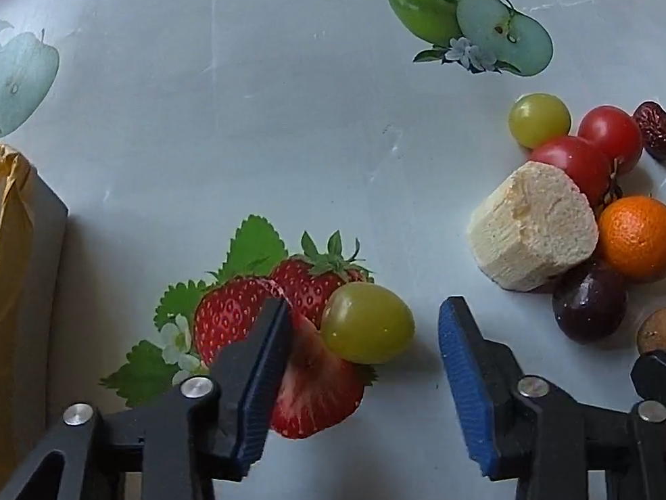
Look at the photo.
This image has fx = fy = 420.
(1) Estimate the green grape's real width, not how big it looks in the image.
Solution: 1.0 inches
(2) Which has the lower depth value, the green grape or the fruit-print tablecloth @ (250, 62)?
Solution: the green grape
